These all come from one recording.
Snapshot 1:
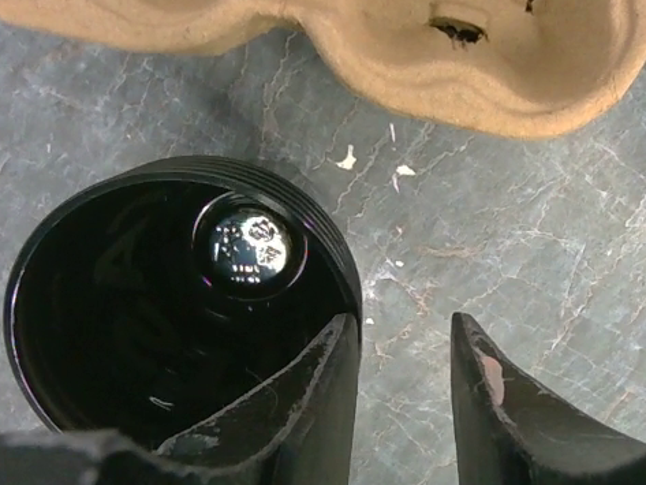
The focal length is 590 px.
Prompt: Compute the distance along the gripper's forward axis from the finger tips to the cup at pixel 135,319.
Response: 2.5cm.

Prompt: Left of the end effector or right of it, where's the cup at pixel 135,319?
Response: Left.

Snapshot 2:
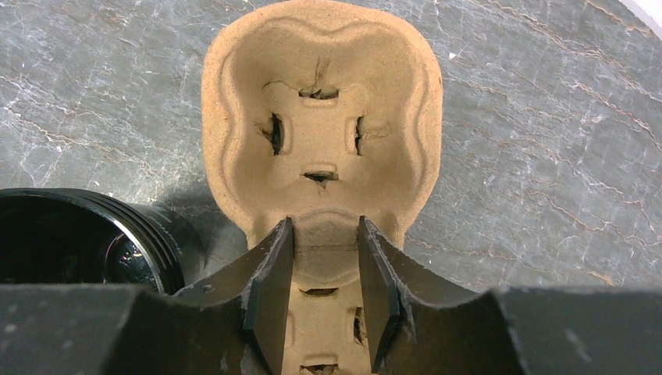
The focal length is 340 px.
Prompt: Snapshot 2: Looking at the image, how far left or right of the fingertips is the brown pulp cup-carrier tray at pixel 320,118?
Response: Left by 0.3cm.

